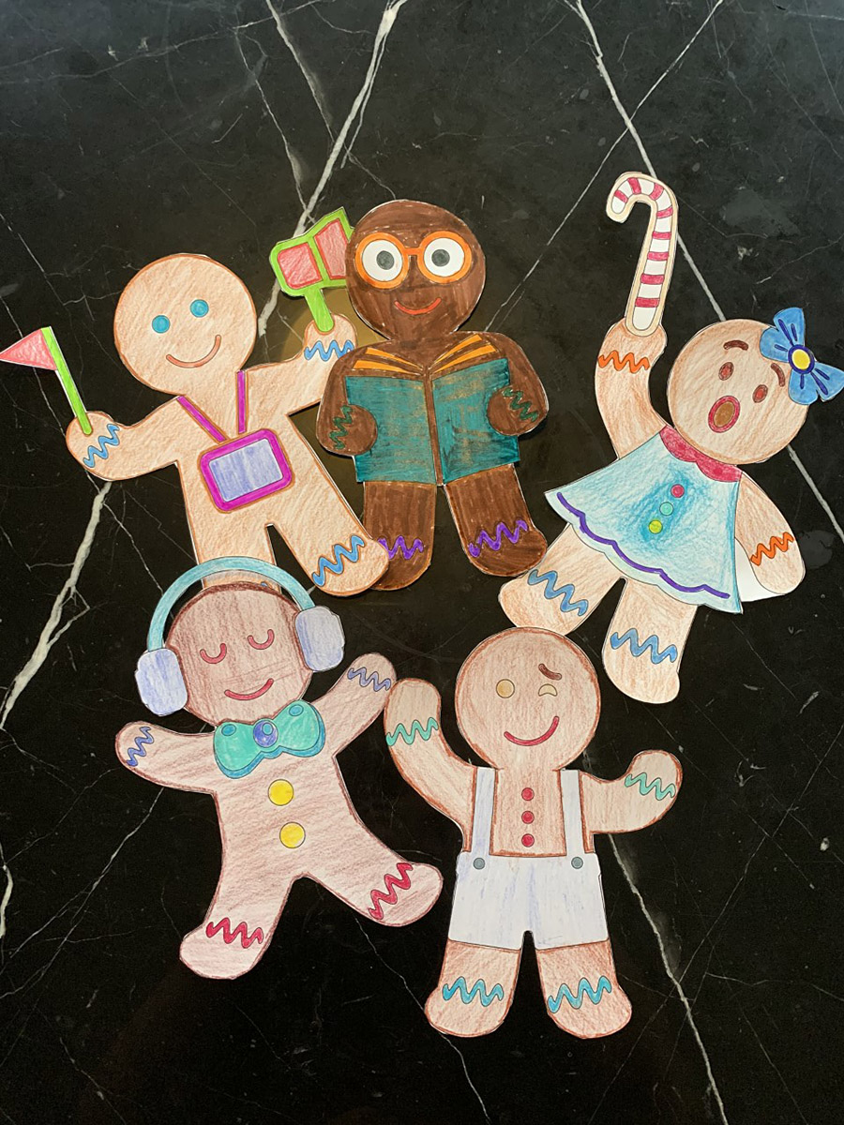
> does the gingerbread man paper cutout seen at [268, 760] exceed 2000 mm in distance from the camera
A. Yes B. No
B
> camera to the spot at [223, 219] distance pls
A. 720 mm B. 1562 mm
A
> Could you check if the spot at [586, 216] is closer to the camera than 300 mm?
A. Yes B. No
B
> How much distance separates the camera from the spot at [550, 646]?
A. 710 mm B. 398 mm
A
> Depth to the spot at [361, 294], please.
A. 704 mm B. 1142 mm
A
